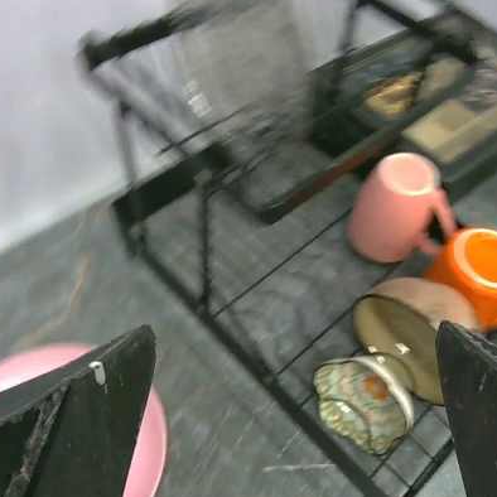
In the photo, is the pink plate at [19, 367] further right or further left than the pink mug at [400, 197]?
Left
Should the pink mug at [400, 197] go down or up in the frame in order to reach the pink plate at [19, 367]?
Down
